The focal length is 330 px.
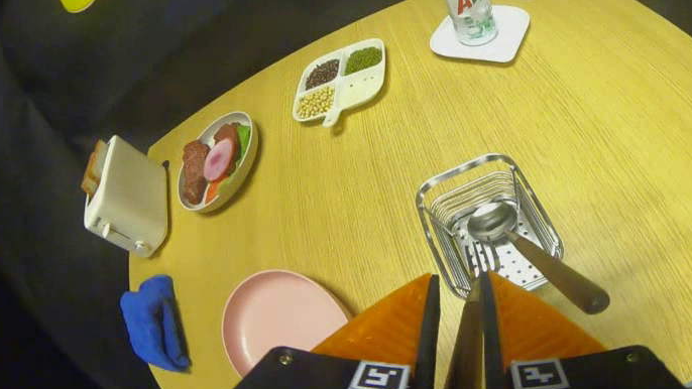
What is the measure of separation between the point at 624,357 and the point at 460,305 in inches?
8.37

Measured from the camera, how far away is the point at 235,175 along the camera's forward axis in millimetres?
477

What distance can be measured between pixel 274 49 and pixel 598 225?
0.703 metres

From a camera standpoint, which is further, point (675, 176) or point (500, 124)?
point (500, 124)

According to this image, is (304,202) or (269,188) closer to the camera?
(304,202)

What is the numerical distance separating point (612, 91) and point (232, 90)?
0.760 meters

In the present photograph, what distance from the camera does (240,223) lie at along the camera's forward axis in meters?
0.473

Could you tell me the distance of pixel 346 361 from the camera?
8.0 centimetres

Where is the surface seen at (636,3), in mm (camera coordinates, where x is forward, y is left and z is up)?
(261, -399, 322)

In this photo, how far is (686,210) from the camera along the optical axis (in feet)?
0.541

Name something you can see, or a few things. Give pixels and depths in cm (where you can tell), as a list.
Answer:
- white divided dish (341, 79): 48.5 cm
- pink plate (278, 317): 34.8 cm
- wooden table (667, 106): 20.1 cm
- cream toaster (127, 197)
- wire cutlery holder (524, 275)
- white square coaster (506, 34): 35.6 cm

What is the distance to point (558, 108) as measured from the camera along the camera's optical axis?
0.278 m

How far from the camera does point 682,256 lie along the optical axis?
0.156 m

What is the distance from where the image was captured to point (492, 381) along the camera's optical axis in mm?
67

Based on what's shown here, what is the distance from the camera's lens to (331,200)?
394 millimetres

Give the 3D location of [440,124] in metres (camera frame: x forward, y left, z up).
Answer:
(0.358, -0.106, 0.092)

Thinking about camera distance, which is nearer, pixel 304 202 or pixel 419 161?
pixel 419 161

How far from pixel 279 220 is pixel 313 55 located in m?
0.388
